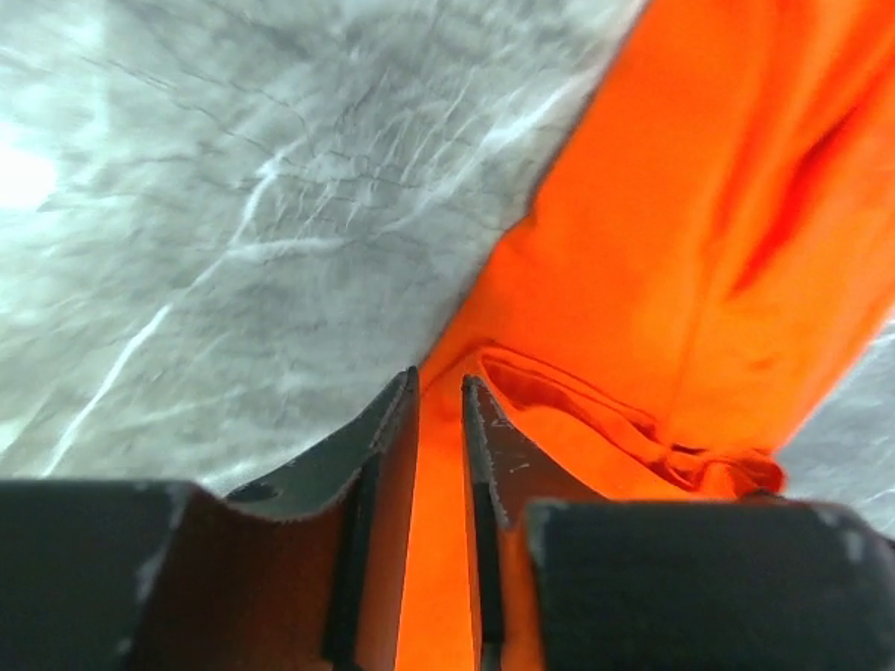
<question>Suppose you drive the end effector forward by 4 centimetres. Would you still come up short of the orange cloth located at (x=736, y=216)? Reply YES or NO.</question>
<answer>YES</answer>
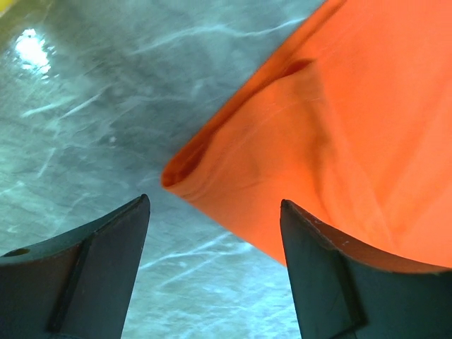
<question>Suppose you drive the end effector forward by 20 centimetres. Would you still come up short of the orange cloth located at (x=337, y=128)? Reply YES or NO.</question>
<answer>NO</answer>
